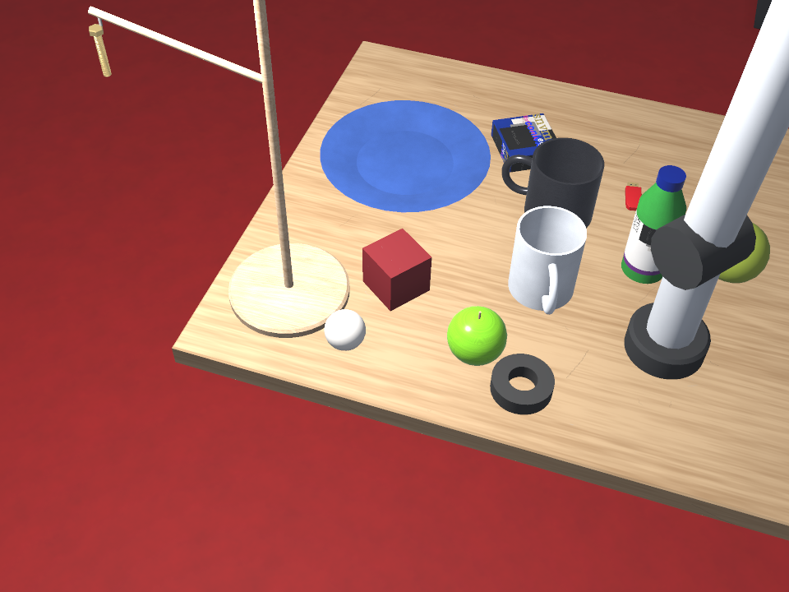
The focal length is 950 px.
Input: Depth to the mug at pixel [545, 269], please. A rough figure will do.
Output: 105 centimetres
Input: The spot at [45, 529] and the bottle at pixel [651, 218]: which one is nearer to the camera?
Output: the bottle at pixel [651, 218]
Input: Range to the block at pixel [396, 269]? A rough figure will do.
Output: 107 centimetres
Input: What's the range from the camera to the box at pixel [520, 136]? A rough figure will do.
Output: 127 centimetres
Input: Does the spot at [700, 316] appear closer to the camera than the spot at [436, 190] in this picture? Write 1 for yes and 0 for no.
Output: 1
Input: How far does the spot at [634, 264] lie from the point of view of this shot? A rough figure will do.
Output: 112 centimetres
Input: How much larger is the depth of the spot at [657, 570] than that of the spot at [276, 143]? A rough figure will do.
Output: 76 centimetres
